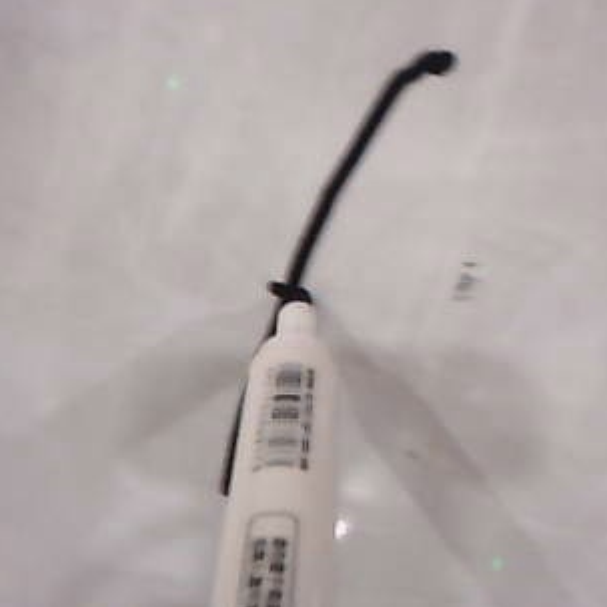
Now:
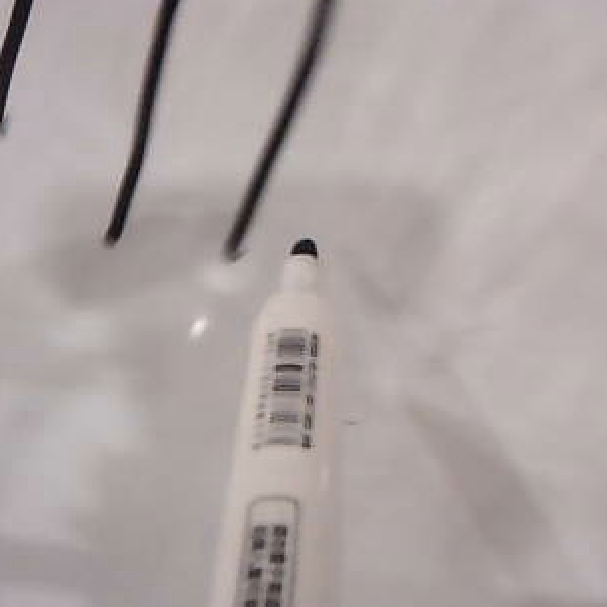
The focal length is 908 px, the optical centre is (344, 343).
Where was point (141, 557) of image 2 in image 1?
out of view
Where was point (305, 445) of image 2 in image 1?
moved
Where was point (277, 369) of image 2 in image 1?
moved
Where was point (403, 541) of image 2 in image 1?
out of view
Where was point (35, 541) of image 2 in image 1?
out of view
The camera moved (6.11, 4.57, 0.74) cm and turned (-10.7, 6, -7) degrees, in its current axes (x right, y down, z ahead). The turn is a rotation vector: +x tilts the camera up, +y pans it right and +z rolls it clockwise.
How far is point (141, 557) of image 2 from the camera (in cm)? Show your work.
In image 1: out of view, so can't triangulate
Depth ≈ 23.9 cm
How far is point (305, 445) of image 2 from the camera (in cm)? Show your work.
In image 1: it moved, so can't triangulate
Depth ≈ 12.3 cm
